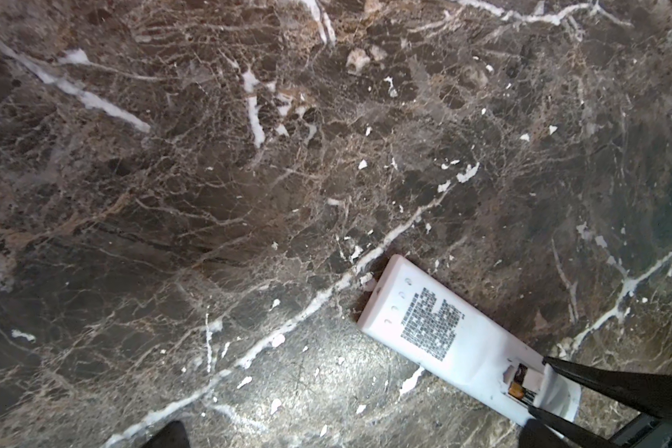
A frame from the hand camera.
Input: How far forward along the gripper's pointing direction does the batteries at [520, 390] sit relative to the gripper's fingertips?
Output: 10.4cm
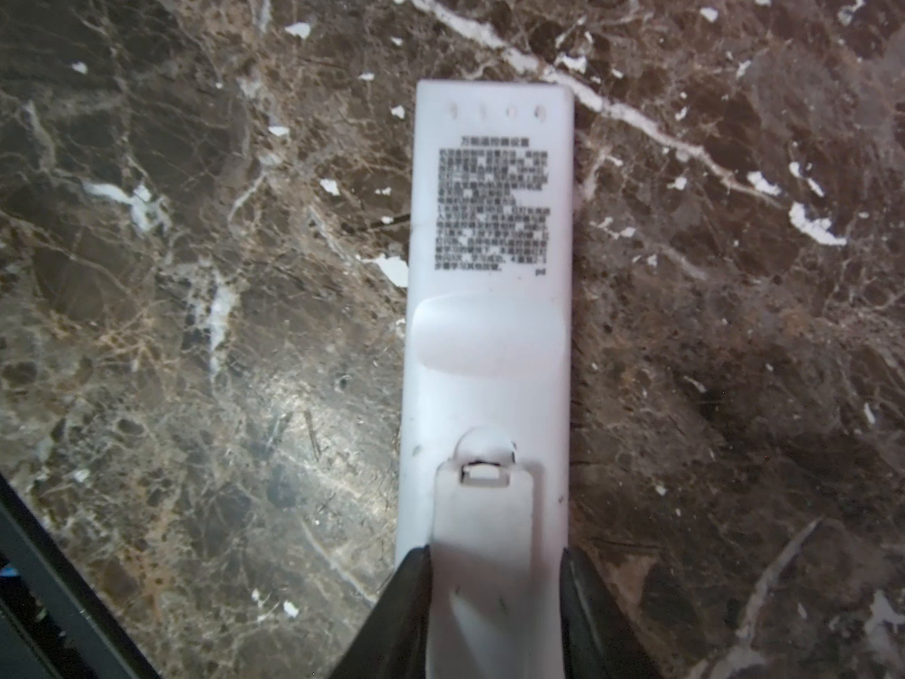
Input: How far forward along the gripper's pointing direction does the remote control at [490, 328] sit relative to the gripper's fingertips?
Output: 3.6cm
